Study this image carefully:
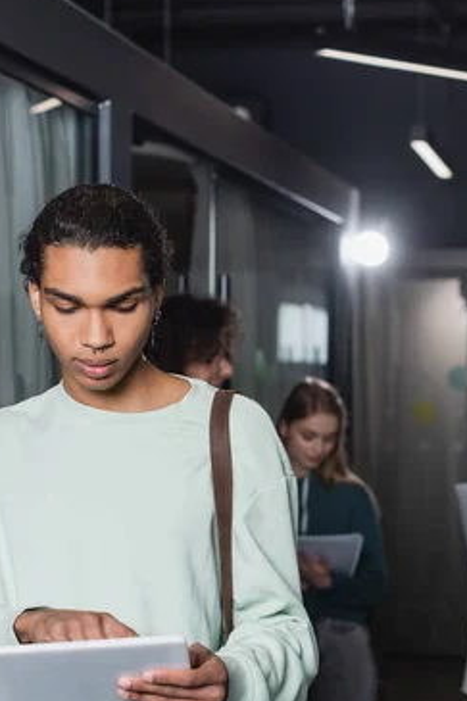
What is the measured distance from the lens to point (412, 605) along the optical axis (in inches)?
378

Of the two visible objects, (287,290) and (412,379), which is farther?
(412,379)

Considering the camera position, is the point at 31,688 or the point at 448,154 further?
the point at 448,154

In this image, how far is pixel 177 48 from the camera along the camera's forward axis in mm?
9422

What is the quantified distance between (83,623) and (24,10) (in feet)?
6.91

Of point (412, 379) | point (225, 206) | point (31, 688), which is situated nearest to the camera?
point (31, 688)

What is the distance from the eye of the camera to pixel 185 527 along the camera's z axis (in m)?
1.77

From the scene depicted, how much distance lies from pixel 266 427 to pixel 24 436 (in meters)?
0.29

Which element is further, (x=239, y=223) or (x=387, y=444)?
(x=387, y=444)

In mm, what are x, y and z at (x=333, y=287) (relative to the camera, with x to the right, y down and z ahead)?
(483, -306, 7465)

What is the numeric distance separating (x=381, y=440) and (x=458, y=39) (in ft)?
8.19

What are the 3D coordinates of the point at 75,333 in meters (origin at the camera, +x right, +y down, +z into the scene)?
(-0.18, -0.02, 1.77)

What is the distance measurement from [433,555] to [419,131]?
338cm

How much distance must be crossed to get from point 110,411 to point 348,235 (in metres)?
5.93

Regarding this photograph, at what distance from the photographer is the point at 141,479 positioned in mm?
1775

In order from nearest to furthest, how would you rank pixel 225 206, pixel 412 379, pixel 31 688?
pixel 31 688, pixel 225 206, pixel 412 379

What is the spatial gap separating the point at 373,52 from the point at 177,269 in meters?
1.15

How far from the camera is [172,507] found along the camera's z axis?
1768 millimetres

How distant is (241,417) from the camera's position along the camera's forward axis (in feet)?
6.03

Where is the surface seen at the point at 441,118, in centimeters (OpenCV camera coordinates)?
(128, -143, 956)

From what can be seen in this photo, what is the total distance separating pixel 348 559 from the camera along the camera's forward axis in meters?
4.22

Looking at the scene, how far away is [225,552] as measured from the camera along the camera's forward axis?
5.90ft

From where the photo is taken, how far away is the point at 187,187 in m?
5.26
